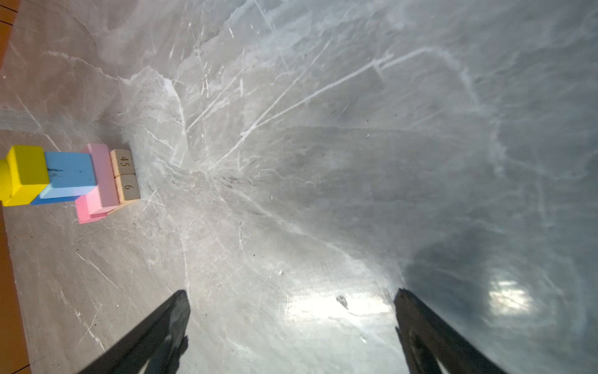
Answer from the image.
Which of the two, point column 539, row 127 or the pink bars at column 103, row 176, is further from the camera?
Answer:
The pink bars at column 103, row 176 is deeper.
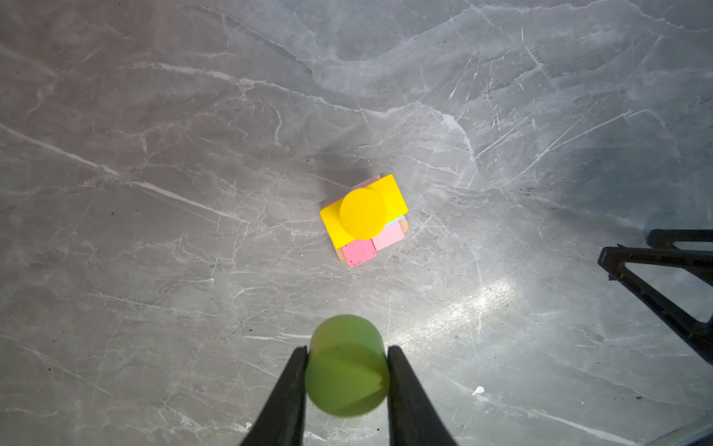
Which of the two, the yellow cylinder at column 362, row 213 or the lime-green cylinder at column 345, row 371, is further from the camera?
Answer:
The yellow cylinder is deeper.
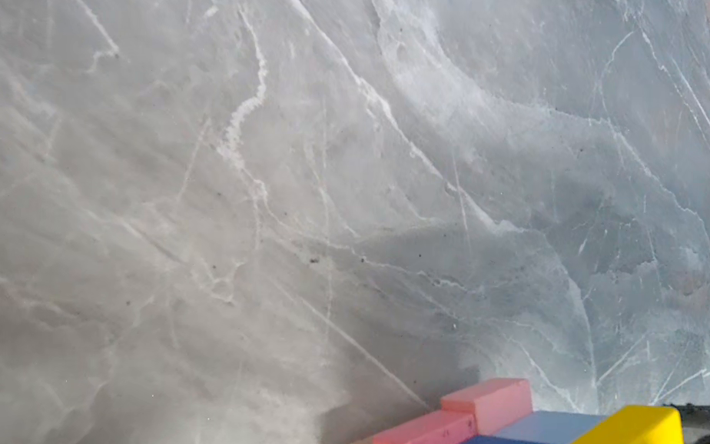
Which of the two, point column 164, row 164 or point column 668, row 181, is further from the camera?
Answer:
Point column 668, row 181 is deeper.
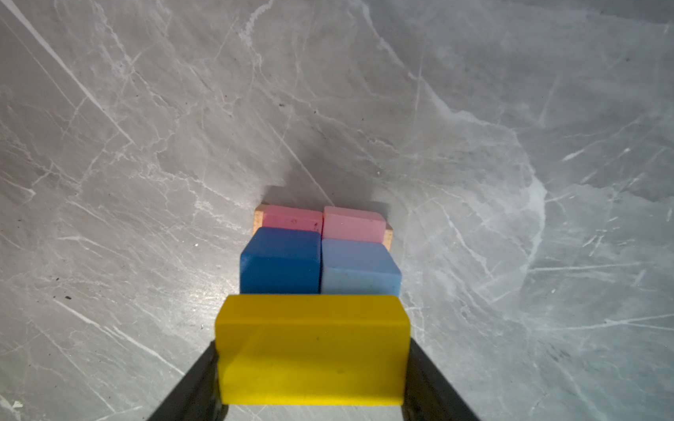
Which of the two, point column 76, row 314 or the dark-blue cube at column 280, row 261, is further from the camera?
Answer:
Point column 76, row 314 is deeper.
